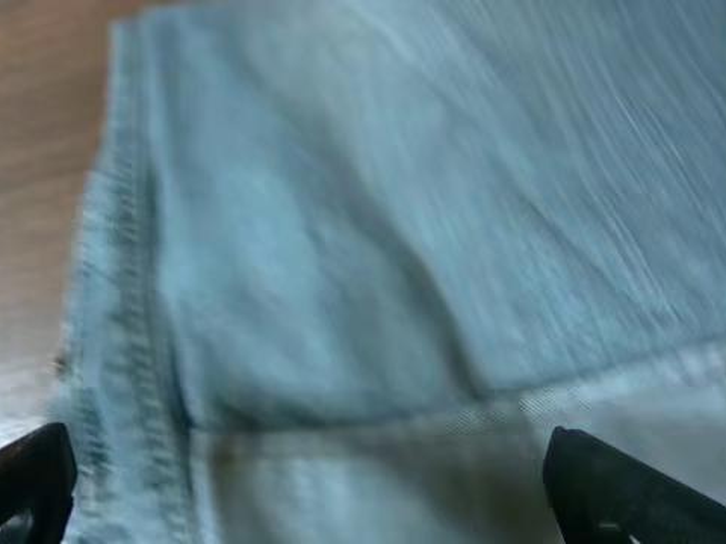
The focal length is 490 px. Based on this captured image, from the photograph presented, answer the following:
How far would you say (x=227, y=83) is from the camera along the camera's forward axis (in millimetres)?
175

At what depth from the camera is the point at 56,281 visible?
22.9 cm

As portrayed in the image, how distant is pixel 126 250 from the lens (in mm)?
153

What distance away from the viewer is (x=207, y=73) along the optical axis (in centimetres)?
17.7

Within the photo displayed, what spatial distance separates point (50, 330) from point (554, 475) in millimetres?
226

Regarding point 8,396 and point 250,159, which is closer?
point 250,159

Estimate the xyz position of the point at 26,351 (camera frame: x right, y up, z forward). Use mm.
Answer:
(-161, -38, 221)

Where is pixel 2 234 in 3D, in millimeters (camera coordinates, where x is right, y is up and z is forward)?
(-187, 19, 237)

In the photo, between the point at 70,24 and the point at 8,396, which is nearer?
the point at 8,396

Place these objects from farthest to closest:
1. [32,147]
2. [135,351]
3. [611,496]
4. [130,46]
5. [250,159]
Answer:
[32,147]
[130,46]
[250,159]
[135,351]
[611,496]

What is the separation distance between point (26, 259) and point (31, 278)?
1.1 centimetres

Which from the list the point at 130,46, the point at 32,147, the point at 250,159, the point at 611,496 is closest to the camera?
the point at 611,496

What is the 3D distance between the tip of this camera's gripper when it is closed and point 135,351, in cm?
7.8

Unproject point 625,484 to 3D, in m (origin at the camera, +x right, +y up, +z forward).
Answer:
(0.039, -0.032, 0.077)

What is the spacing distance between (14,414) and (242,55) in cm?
19.1

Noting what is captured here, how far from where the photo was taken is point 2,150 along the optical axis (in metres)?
0.250

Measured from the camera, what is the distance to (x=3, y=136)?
0.828 ft

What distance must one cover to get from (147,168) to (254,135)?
0.039 meters

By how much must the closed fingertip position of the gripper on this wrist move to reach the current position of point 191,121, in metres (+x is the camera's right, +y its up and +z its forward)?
(-0.053, 0.088, 0.075)

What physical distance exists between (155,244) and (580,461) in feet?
0.430

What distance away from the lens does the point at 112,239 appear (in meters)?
0.154

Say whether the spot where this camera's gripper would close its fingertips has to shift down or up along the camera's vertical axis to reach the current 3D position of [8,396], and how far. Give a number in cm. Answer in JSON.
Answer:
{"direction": "down", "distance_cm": 2.4}

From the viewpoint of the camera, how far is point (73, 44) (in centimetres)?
26.5

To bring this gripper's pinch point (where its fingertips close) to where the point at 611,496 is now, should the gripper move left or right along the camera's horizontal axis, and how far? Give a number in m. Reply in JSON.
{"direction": "right", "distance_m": 0.047}

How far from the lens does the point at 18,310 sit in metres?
0.226

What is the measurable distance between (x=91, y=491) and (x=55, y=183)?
0.174 metres
